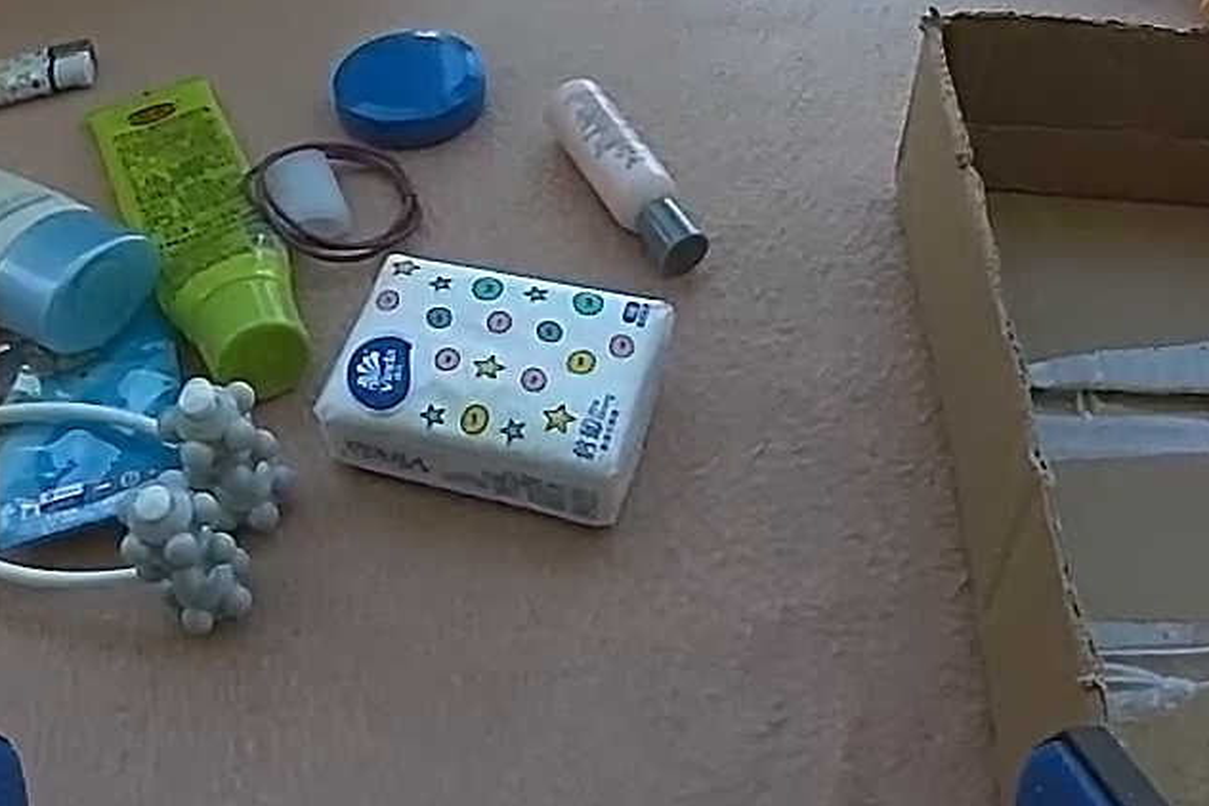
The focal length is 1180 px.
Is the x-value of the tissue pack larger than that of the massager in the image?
Yes

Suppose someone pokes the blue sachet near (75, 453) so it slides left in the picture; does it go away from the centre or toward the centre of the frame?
Away from the centre

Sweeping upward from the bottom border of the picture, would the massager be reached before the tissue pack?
Yes

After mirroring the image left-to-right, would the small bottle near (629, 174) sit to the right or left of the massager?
Left

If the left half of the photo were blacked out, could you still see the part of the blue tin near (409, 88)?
No

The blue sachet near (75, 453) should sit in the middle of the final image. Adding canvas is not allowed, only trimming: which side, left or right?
Right

